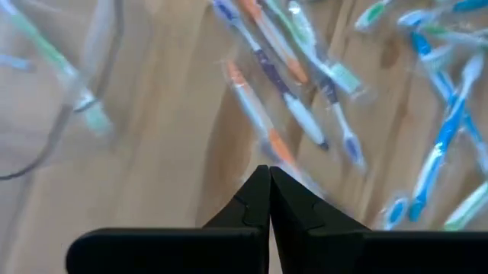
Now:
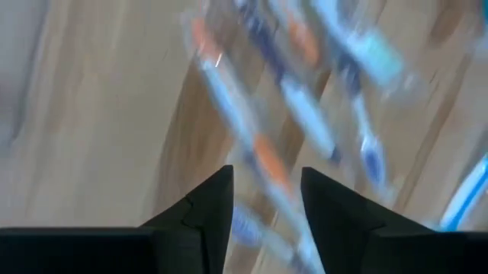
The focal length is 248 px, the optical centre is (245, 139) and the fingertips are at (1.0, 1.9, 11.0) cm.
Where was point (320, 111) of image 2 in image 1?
[312, 114]
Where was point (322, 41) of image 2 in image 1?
[308, 71]
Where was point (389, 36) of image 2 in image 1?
[352, 66]
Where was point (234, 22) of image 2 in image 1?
[253, 62]
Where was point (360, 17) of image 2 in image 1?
[331, 55]
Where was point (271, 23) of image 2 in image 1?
[276, 60]
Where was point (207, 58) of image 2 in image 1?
[236, 82]
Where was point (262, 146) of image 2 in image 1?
[275, 138]
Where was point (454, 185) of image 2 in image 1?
[420, 162]
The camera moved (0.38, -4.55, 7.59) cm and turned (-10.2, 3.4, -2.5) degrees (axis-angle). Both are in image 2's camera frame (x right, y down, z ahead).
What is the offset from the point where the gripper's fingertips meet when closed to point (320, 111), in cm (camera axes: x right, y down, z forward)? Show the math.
Match in image 1: (312, 114)
Lens distortion: small
Without the rotation = (312, 114) rotated by (10.2, -3.4, 2.5) degrees = (300, 72)
Parallax in y = 72 - 111 = -39 px
Pixels from centre = 72 - 139 = -67 px
Depth = (focal length * move down - pixels from centre * move ahead) / parallax = (248 * (-4.55) - (-67) * 7.59) / (-39) = (-1128.4 - (-508.53)) / (-39) = -619.87 / (-39) = 15.9 cm
Right of the camera = (x - centre x) * depth / focal length = (320 - 245) * 15.9 / 248 = 4.8 cm
Down from the camera = (y - centre y) * depth / focal length = (111 - 139) * 15.9 / 248 = -1.8 cm
From the fingertips = (right, down, depth) - fingertips = (4.8, -1.8, 15.9) - (1.0, 1.9, 11.0) = (3.8, -3.7, 4.9) cm
Would closing now pinch that exact spot? no
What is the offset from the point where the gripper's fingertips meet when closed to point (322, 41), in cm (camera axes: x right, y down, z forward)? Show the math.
Match in image 1: (308, 71)
Lens distortion: small
Without the rotation = (308, 71) rotated by (10.2, -3.4, 2.5) degrees = (300, 25)
Parallax in x = 300 - 322 = -22 px
Pixels from centre = 300 - 245 = 55 px
Depth = (focal length * move right - pixels from centre * move ahead) / parallax = (248 * 0.38 - 55 * 7.59) / (-22) = (94.24 - 417.45) / (-22) = -323.21 / (-22) = 14.7 cm
Right of the camera = (x - centre x) * depth / focal length = (322 - 245) * 14.7 / 248 = 4.6 cm
Down from the camera = (y - centre y) * depth / focal length = (41 - 139) * 14.7 / 248 = -5.8 cm
From the fingertips = (right, down, depth) - fingertips = (4.6, -5.8, 14.7) - (1.0, 1.9, 11.0) = (3.6, -7.7, 3.7) cm
Would closing now pinch that exact spot? no
